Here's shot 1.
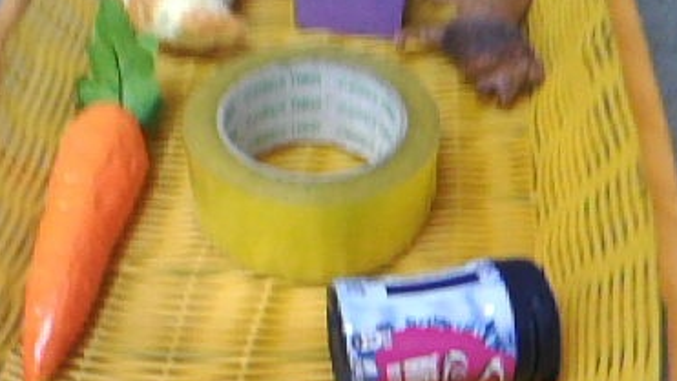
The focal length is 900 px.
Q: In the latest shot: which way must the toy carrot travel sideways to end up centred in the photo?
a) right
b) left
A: a)
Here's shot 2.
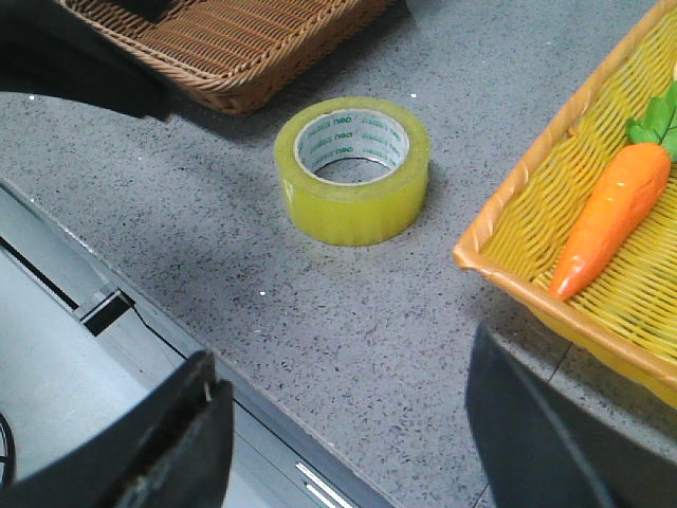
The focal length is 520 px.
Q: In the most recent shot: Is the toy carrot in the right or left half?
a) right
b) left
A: a)
